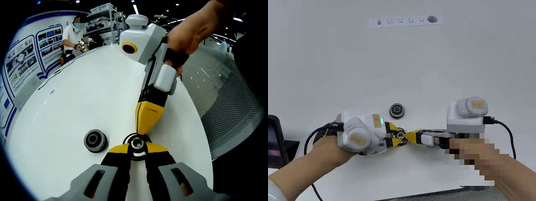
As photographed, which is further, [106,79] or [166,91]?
[106,79]

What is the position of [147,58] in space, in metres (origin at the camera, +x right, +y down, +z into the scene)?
(0.022, -0.078, 0.144)

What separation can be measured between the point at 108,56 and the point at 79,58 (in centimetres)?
59.9

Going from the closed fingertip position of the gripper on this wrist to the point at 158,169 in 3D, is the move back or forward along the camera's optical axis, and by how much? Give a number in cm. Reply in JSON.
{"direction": "back", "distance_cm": 6.5}

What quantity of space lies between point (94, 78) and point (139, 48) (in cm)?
27.6

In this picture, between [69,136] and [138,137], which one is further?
[69,136]

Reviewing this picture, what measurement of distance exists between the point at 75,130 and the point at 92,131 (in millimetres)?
65

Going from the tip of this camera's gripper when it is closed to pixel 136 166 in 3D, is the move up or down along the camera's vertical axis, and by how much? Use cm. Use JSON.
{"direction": "down", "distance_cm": 4.0}

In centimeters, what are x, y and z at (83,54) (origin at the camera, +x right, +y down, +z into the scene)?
(-76.1, -70.1, 99.2)

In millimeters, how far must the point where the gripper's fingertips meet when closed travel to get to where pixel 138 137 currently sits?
15

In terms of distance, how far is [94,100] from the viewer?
0.23 meters

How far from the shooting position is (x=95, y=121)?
0.18 m

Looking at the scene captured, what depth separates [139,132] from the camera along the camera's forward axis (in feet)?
0.39

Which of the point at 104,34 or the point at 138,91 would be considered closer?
the point at 138,91

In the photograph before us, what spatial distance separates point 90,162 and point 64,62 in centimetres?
232.2

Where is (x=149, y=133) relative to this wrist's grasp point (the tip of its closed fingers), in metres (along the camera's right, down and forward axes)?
(0.022, -0.002, 0.039)

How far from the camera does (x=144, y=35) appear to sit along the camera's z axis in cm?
9.8

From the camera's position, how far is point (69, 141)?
0.14 m

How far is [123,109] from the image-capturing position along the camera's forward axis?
0.20 metres

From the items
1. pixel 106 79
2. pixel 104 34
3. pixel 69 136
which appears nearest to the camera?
pixel 69 136

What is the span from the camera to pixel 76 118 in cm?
18.7

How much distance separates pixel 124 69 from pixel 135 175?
1.221 ft

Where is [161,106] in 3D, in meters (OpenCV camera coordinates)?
(0.034, 0.005, 0.111)

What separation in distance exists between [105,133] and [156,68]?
0.14 metres

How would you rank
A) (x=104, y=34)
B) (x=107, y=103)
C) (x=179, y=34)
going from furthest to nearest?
(x=104, y=34)
(x=107, y=103)
(x=179, y=34)

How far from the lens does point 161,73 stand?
99mm

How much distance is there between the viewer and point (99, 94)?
0.25 meters
